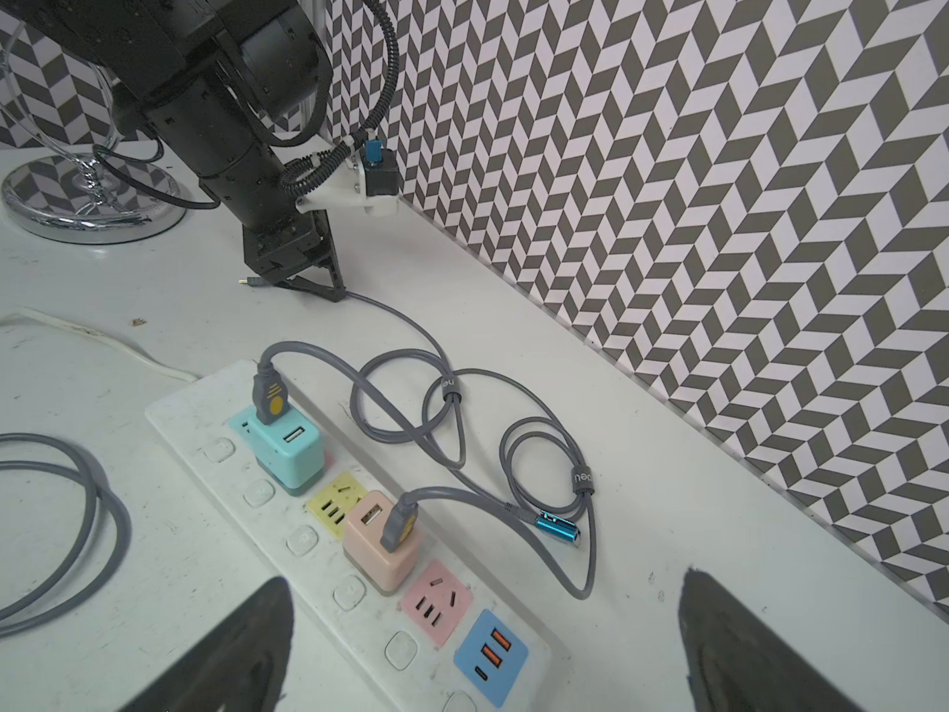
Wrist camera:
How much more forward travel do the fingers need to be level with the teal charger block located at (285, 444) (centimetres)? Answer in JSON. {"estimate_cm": 13.2}
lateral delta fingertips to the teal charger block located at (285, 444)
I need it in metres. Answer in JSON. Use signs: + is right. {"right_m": -0.107}
